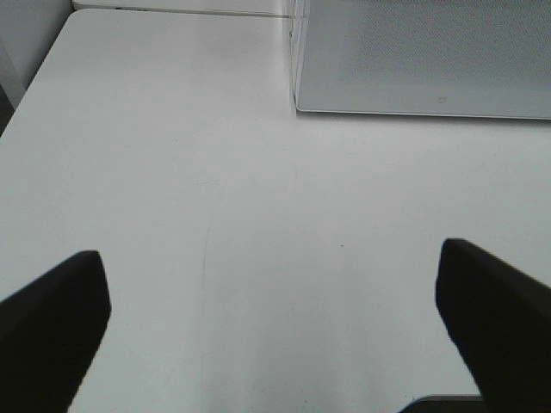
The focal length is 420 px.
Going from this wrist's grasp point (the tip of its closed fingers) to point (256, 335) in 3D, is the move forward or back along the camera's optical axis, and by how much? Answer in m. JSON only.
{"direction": "forward", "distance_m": 0.236}

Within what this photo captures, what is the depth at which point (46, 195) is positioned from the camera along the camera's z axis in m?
0.442

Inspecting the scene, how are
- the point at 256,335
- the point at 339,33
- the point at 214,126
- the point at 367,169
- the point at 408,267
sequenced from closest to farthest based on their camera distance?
the point at 256,335 → the point at 408,267 → the point at 339,33 → the point at 367,169 → the point at 214,126

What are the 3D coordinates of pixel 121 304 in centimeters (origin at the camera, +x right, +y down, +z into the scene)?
(-13.1, 10.1, 37.0)

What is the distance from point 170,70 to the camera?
591mm

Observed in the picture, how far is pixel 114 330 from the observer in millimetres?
354

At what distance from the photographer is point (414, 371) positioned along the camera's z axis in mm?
345

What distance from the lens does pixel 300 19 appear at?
1.543 feet

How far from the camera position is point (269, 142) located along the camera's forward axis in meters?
0.508

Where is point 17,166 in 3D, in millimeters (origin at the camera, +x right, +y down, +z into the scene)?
(-279, -23, 467)

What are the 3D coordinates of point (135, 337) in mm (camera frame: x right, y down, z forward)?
(-114, 123, 352)

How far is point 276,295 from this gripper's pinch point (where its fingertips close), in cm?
26.8

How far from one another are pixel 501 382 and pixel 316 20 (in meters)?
0.403

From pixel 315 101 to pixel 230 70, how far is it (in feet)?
0.500

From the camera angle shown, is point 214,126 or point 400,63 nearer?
point 400,63

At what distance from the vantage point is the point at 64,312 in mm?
98

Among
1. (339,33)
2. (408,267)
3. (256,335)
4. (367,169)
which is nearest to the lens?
(256,335)

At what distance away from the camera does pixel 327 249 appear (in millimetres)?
414

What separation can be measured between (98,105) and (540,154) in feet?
1.780

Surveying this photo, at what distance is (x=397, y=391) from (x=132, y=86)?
0.470m

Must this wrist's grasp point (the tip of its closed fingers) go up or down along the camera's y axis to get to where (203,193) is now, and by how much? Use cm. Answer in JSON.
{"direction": "up", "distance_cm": 2.6}

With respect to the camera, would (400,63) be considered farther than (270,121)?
No

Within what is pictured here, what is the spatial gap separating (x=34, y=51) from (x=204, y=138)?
0.953ft

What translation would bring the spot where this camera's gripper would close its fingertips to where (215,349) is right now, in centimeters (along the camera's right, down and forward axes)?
(-4.7, 10.0, 22.8)

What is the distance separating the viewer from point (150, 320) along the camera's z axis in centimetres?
36.2

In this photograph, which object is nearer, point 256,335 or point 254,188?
point 256,335
